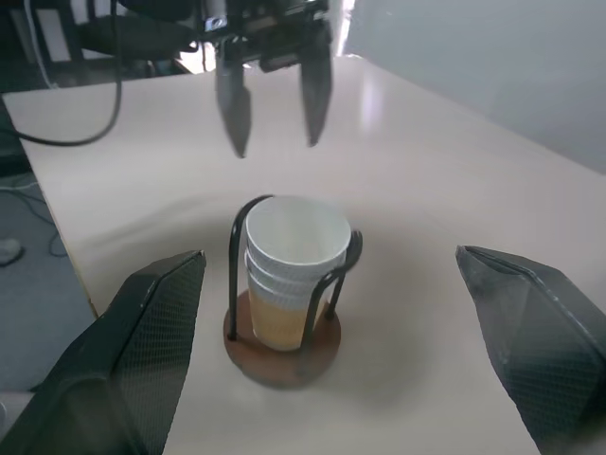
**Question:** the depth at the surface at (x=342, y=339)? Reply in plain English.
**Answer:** The camera is separated from the surface at (x=342, y=339) by 33.1cm.

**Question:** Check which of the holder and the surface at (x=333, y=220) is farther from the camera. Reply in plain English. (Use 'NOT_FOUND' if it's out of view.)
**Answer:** Of the pair the holder and the surface at (x=333, y=220), the one farther out is the holder.

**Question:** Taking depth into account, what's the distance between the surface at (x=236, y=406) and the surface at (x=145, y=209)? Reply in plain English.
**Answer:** Between the surface at (x=236, y=406) and the surface at (x=145, y=209), the distance is 25.7cm.

